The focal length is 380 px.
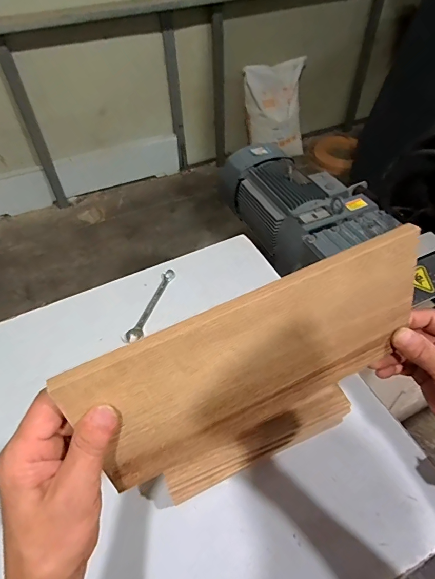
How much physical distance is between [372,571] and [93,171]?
2.71m

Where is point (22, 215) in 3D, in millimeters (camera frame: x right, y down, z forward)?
(-1346, -513, 2631)

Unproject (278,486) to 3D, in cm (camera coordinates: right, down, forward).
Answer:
(9.4, 30.6, 59.1)

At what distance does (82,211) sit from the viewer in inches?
101.26

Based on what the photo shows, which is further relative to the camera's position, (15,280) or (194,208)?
(194,208)

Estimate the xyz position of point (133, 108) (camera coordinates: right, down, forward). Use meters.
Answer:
(-0.558, -1.207, 2.533)

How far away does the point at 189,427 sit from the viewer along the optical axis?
0.30m

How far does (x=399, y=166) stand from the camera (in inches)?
39.29

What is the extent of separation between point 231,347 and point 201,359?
0.03 metres

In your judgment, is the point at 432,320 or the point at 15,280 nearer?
the point at 432,320

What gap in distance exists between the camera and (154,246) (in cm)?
236.8

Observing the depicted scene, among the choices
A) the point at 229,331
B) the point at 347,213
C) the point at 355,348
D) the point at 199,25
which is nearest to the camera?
the point at 229,331

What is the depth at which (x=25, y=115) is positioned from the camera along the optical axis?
224.7 cm

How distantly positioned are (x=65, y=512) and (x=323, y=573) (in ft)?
1.49

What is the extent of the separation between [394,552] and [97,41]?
262.1 centimetres

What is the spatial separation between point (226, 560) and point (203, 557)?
1.29 inches

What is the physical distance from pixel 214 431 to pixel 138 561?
36.6cm

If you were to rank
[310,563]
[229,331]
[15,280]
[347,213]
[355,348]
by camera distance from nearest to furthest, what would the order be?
[229,331] → [355,348] → [310,563] → [347,213] → [15,280]

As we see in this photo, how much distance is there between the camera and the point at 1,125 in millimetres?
2232

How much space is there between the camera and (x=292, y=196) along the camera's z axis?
104.4cm

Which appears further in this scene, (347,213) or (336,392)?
(347,213)

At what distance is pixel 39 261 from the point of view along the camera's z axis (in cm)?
245.9

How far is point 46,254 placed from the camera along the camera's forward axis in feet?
8.07
